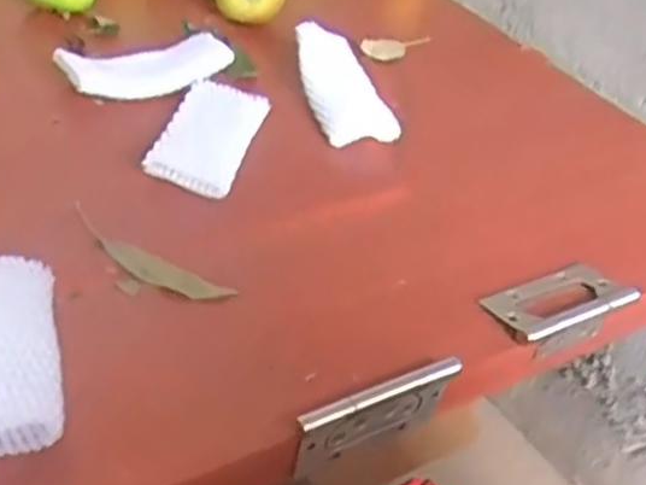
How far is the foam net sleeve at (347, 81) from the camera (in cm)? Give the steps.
Endpoints: (302, 21), (380, 142)
Actual size ≈ 10.9 cm
Apparent size = √((380 - 302)² + (142 - 21)²) = 144 px
Focal length ≈ 860 px
Depth = focal length × actual size / apparent size = 860 × 10.9 / 144 = 65.1 cm
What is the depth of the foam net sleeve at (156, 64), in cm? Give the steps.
Endpoints: (66, 77), (234, 58)
Actual size ≈ 12.2 cm
Apparent size = √((234 - 66)² + (77 - 58)²) = 169 px
Depth = focal length × actual size / apparent size = 860 × 12.2 / 169 = 62.1 cm
